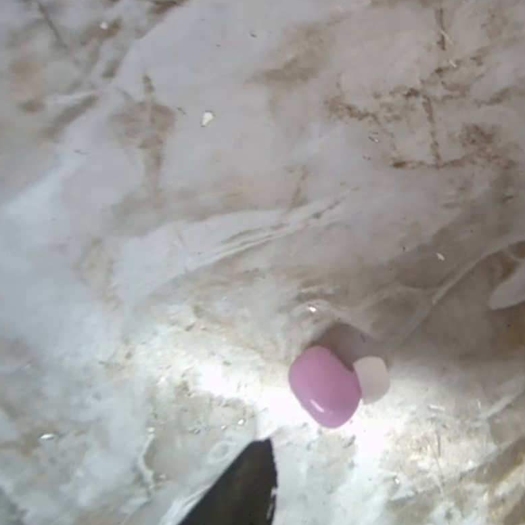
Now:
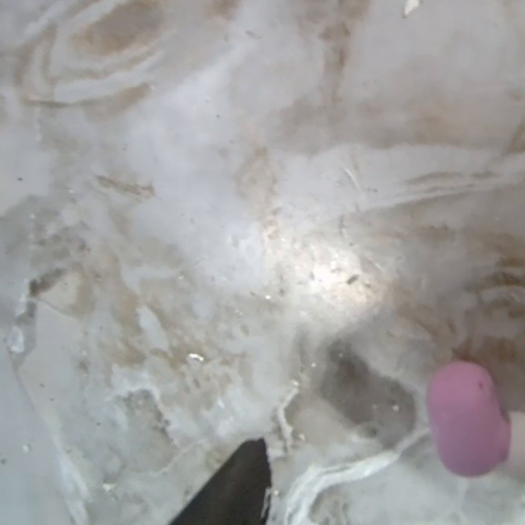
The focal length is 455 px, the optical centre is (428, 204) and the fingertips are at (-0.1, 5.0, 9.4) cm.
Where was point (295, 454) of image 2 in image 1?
[158, 495]
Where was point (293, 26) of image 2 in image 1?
[115, 141]
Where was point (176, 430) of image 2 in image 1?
[34, 516]
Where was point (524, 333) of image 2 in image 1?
[327, 332]
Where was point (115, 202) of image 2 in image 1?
out of view
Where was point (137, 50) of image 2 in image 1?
out of view
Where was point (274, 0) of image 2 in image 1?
[96, 124]
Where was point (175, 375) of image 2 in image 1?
[28, 461]
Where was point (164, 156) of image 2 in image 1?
[2, 262]
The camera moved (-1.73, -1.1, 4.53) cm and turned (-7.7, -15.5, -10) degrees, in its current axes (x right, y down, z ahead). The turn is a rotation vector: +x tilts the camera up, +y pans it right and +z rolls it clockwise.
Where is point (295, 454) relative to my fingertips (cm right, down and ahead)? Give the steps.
Same point in image 1: (158, 495)
Lens distortion: small
Without the rotation = (158, 495) rotated by (7.7, 15.5, 10) degrees = (283, 357)
Parallax in y = 357 − 454 = -97 px
Pixels from centre = 357 − 204 = 153 px
Depth = (focal length × move down − pixels from centre × move ahead) ÷ parallax = (455 × (-1.1) − 153 × 4.53) ÷ (-97) = (-500.5 − 693.09) ÷ (-97) = -1193.59 ÷ (-97) = 12.3 cm
Right of the camera ≈ -3.6 cm
Down from the camera ≈ 6.4 cm
Offset = (right, down, depth) − fingertips = (-3.6, 6.4, 12.3) − (-0.1, 5.0, 9.4) = (-3.5, 1.4, 2.9) cm
Between the fingers? no
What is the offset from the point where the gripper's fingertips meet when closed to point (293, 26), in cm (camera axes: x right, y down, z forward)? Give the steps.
Same point in image 1: (115, 141)
Lens distortion: small, but non-square pixels can throw off triangulation
Depth ≈ 9.8 cm
Right of the camera ≈ -2.9 cm
Down from the camera ≈ -3.6 cm
Offset = (right, down, depth) − fingertips = (-2.9, -3.6, 9.8) − (-0.1, 5.0, 9.4) = (-2.8, -8.6, 0.4) cm
Between the fingers? no
